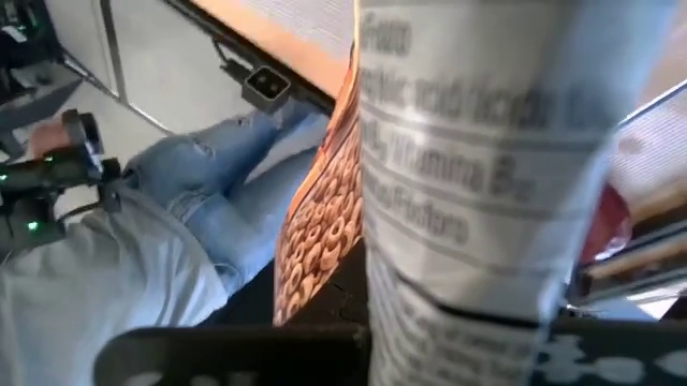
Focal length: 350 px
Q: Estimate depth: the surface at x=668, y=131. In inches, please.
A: 11.7 inches
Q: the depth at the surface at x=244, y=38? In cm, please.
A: 45.0 centimetres
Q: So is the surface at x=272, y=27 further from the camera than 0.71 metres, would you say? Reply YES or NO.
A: NO
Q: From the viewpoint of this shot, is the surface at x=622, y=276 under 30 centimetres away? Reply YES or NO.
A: NO
